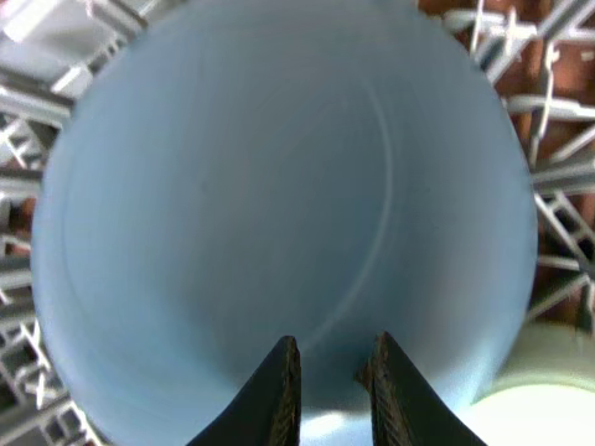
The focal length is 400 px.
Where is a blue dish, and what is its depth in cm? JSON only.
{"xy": [269, 186], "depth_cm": 12.0}
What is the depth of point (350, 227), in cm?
11.2
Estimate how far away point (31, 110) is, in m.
0.169
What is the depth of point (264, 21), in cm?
13.2
